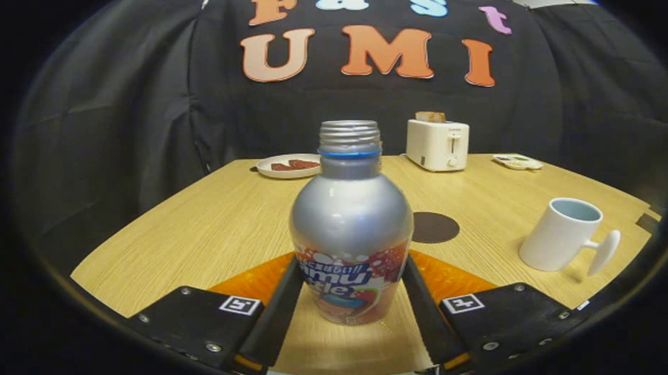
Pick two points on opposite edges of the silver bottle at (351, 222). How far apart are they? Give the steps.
True size ≈ 5.9 cm
Opposite edges: (290, 222), (412, 222)
Size in the image = 412 - 290 = 122 px
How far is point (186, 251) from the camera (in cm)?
23.6
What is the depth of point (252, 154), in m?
0.823
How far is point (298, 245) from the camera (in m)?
0.111
